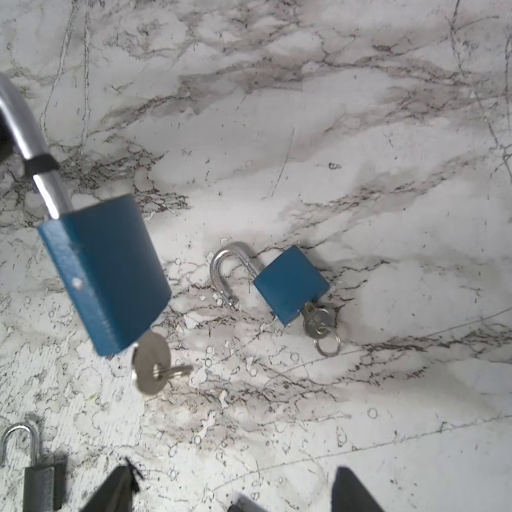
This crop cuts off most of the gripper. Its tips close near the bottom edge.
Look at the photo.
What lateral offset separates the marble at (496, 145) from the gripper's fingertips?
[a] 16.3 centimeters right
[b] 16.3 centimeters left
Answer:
a
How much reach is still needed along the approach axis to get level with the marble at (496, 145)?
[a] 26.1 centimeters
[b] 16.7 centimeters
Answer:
b
